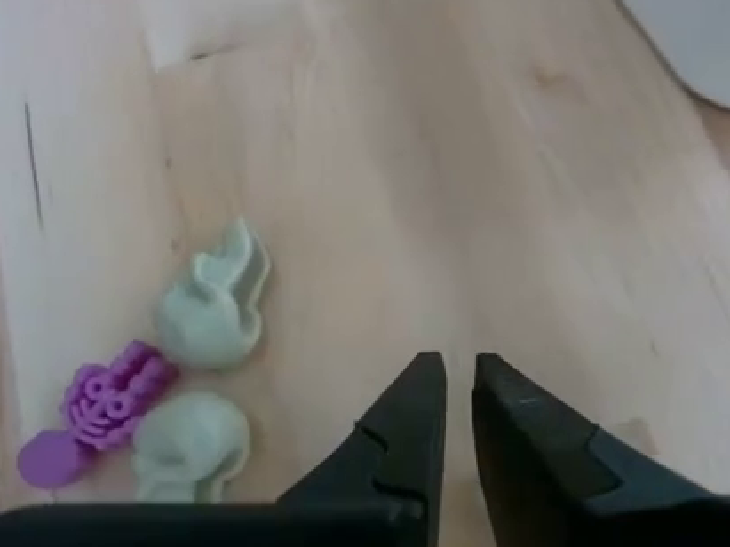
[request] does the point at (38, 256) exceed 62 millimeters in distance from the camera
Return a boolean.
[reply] true
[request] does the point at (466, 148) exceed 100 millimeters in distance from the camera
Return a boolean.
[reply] true
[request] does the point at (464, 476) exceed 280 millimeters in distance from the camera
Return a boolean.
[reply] false
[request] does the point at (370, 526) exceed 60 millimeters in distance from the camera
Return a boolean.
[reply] false
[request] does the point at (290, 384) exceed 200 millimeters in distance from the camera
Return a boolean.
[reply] false
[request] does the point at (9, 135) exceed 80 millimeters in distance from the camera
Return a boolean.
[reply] true
